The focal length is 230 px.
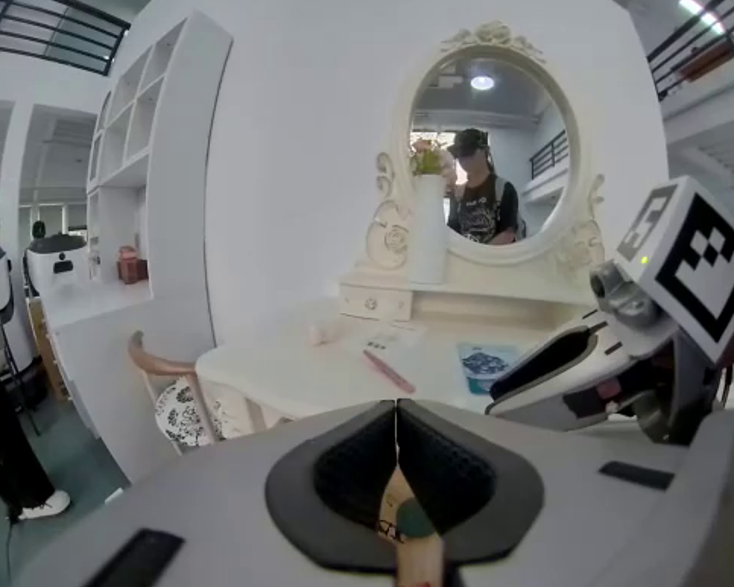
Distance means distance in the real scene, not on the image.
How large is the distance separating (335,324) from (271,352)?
0.15m

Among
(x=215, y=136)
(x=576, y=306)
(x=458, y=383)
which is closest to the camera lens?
(x=458, y=383)

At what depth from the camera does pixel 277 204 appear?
2.339 feet

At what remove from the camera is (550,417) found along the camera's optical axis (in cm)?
9.9

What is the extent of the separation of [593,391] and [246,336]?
48.1 cm

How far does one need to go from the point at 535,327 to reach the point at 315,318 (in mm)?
527

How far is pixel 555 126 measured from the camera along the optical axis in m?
0.42

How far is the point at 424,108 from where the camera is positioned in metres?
0.52

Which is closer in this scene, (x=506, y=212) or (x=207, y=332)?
(x=506, y=212)

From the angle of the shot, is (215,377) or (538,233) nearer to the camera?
(215,377)

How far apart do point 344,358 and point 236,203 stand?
29.53 inches

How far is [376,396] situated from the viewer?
26.3 cm

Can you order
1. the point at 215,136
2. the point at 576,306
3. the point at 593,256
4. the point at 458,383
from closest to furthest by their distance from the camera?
the point at 458,383, the point at 576,306, the point at 593,256, the point at 215,136

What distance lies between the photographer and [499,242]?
1.747 feet

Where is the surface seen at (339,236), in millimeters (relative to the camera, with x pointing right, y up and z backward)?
(-81, 166, -660)

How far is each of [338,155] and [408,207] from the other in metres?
0.27

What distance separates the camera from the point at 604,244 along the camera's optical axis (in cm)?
42.5

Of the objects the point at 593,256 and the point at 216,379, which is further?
the point at 593,256

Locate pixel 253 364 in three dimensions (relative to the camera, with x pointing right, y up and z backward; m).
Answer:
(-0.174, -0.106, -0.327)

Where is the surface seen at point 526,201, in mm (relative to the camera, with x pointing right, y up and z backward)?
(420, 251, -499)

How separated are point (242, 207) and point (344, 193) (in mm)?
408

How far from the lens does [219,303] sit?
897 millimetres

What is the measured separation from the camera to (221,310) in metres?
0.90
